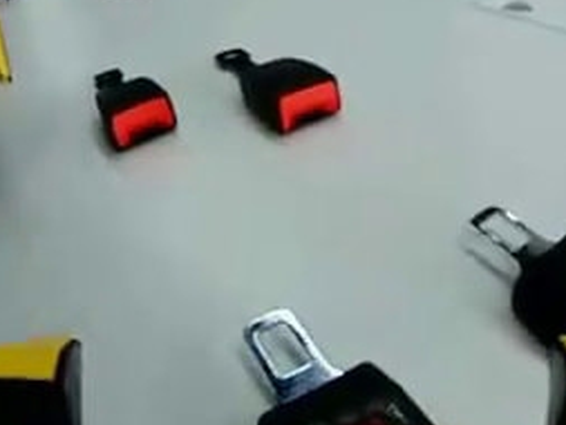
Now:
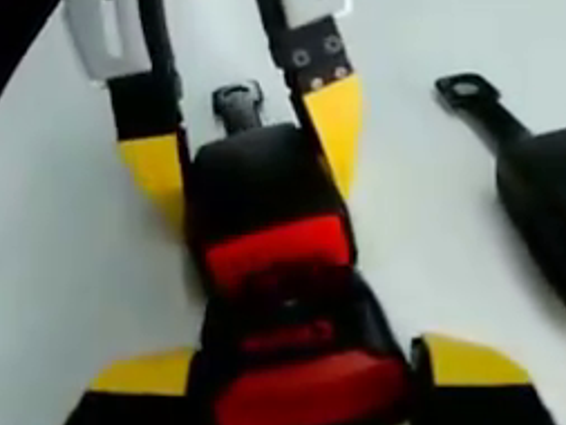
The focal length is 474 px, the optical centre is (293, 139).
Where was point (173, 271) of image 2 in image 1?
[86, 154]
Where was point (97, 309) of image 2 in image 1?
[50, 177]
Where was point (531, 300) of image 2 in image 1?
[255, 130]
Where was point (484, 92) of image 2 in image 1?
[241, 55]
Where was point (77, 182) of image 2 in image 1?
[16, 136]
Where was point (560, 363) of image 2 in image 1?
[268, 147]
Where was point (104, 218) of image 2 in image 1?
[40, 145]
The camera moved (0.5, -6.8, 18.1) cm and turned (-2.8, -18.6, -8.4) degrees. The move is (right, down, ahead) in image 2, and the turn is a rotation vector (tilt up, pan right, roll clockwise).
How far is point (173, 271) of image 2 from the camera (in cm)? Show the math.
In image 1: (86, 154)
Lens distortion: too large to triangulate
Depth by eye ≈ 16.4 cm
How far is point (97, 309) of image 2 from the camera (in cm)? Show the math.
In image 1: (50, 177)
Lens distortion: too large to triangulate
Depth by eye ≈ 15.2 cm
